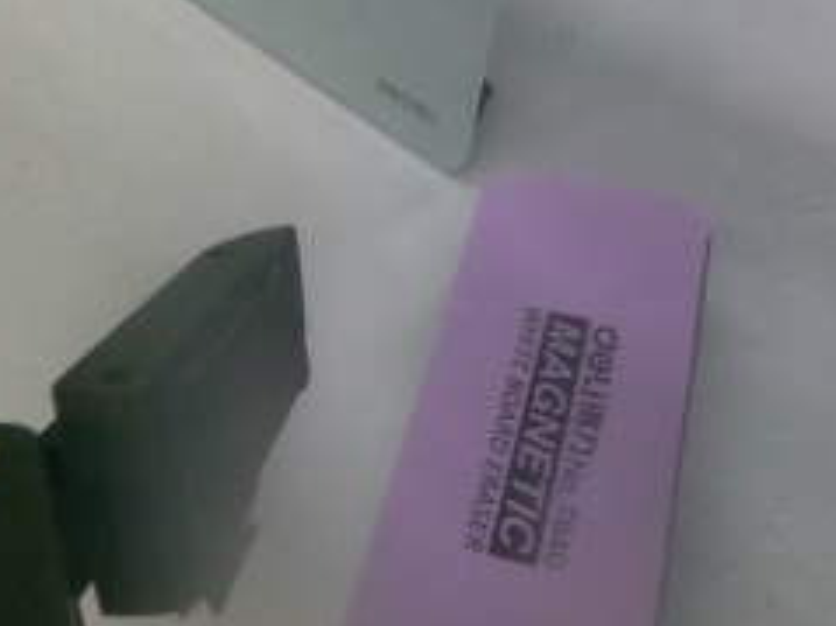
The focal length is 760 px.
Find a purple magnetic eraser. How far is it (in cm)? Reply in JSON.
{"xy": [526, 522], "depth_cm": 13.2}
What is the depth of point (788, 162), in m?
0.203
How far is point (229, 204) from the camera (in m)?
0.202
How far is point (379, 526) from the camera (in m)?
0.132
